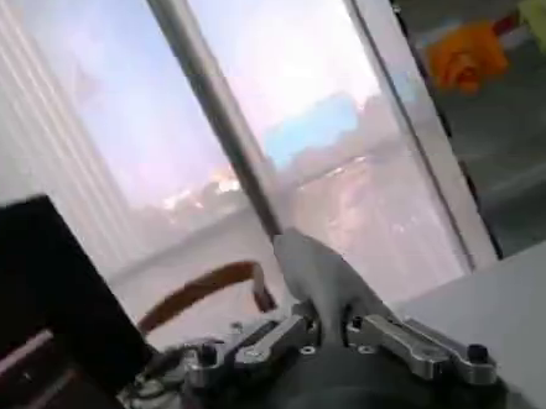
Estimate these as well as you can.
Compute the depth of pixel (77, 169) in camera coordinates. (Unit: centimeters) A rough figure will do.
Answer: 199 centimeters.
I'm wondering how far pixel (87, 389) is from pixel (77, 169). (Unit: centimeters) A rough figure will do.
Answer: 170 centimeters.
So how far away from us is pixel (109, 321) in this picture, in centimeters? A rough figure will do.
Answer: 65 centimeters.
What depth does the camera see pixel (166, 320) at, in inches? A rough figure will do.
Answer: 67 inches.
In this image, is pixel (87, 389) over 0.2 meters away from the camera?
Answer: Yes.
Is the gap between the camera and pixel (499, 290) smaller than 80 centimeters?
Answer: Yes.
